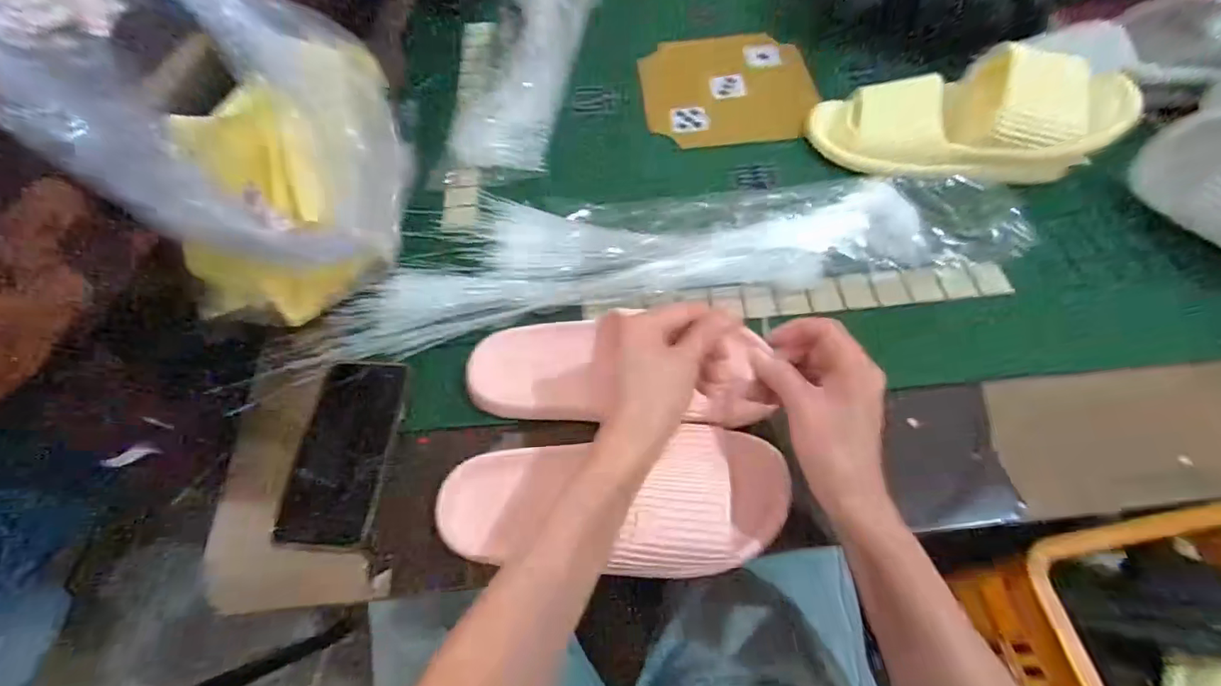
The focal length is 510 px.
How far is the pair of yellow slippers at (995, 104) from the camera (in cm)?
51.5
